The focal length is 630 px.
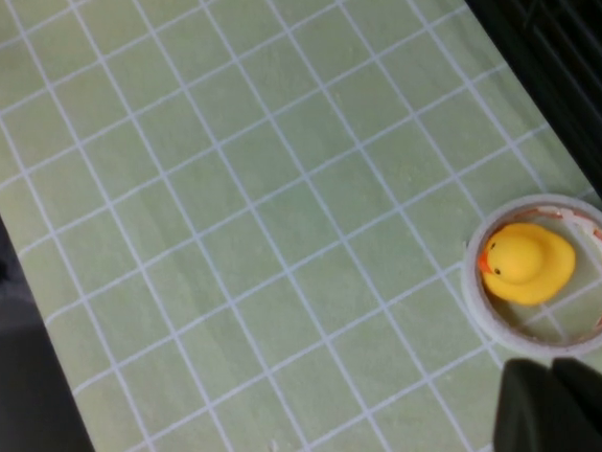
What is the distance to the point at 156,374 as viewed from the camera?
1.240 ft

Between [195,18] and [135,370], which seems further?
[195,18]

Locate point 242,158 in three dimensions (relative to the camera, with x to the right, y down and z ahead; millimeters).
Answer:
(-37, -43, 406)

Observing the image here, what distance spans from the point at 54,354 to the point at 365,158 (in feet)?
0.756

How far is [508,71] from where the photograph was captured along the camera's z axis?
0.407 metres

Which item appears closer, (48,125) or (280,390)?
(280,390)

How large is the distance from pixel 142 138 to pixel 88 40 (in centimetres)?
8.2

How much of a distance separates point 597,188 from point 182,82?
0.268m

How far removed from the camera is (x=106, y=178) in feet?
1.336

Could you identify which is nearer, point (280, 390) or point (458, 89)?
point (280, 390)

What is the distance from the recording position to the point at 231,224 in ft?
1.304

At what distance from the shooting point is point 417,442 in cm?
36.2

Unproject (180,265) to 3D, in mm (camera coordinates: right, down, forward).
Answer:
(-75, 24, 392)

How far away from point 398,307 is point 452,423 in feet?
0.235

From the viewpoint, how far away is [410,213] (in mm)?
395

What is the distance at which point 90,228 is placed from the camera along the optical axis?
40.0 cm

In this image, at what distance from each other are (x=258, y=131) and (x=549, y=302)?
0.206m

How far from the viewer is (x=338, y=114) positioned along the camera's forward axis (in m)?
0.410

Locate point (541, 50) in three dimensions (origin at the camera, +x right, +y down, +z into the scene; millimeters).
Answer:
(144, -105, 388)

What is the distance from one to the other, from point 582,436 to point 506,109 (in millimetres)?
343

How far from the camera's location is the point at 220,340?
0.381 metres
